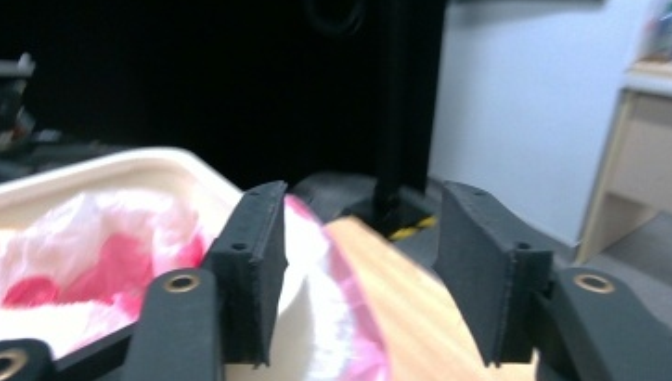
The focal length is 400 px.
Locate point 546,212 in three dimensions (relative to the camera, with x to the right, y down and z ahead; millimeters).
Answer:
(785, 83, 1512)

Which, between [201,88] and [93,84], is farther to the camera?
[201,88]

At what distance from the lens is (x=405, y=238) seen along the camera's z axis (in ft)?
5.448

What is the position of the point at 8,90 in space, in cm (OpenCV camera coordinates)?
(-23.8, -7.3, 28.7)

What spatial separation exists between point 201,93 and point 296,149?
18.39 inches

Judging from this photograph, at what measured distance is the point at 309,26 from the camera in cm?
142.9

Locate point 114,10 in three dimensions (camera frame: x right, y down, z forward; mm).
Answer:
(-590, -479, 1052)

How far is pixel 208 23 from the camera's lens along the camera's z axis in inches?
48.16

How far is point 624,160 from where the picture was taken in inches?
49.85

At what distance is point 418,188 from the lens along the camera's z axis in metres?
1.713

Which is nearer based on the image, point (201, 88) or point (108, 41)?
point (108, 41)

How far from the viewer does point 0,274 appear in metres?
0.206

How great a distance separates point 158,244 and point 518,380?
1.388 ft

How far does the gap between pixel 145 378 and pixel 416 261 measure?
1538 mm

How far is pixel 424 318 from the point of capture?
1.788 ft

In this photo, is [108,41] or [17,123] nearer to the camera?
[17,123]

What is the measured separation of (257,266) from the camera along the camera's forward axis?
2.92 inches

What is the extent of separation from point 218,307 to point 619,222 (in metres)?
1.799

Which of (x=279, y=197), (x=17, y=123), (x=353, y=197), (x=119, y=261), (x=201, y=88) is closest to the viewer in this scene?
(x=279, y=197)

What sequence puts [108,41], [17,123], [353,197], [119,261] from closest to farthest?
[119,261] → [17,123] → [108,41] → [353,197]

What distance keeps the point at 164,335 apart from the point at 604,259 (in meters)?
1.768

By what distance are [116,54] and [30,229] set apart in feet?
3.469

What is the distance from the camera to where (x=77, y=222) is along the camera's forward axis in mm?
229
